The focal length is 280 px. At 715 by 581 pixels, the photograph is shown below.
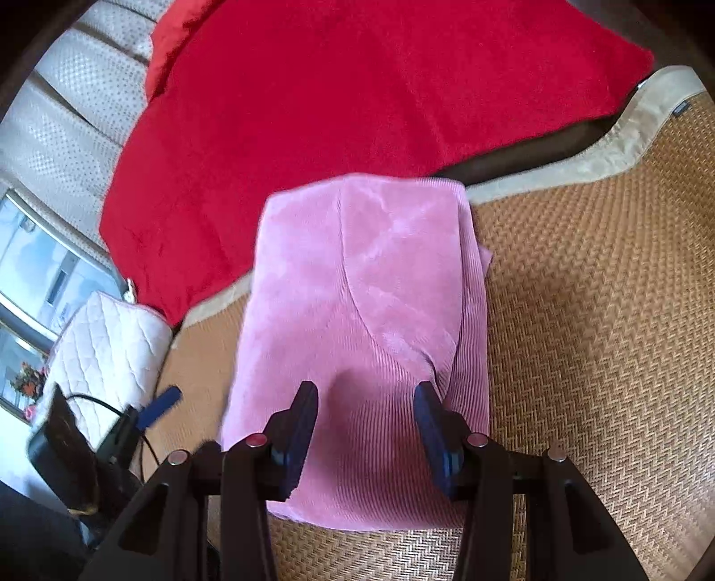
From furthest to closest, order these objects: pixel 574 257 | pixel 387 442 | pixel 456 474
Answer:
pixel 574 257 > pixel 387 442 > pixel 456 474

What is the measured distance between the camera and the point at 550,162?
212 mm

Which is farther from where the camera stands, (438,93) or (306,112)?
(306,112)

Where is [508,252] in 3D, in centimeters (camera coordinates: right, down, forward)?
(11.2, -4.7, 18.5)

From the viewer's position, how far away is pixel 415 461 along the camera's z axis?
105mm

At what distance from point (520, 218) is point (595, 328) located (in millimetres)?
109

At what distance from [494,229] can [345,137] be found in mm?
234

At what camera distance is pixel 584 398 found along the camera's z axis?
113mm

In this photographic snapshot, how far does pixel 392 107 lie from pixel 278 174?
199 millimetres

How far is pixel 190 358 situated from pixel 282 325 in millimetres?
375

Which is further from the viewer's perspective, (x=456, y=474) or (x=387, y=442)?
(x=387, y=442)

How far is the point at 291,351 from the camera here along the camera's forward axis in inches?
6.16

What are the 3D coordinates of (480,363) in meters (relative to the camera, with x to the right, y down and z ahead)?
(0.060, 0.025, 0.128)

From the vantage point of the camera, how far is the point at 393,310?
0.15 metres

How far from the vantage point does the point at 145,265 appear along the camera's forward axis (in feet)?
2.02

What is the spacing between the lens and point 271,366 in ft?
0.51

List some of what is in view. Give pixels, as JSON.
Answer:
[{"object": "quilted white cushion", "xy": [107, 340]}]

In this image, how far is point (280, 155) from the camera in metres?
0.35
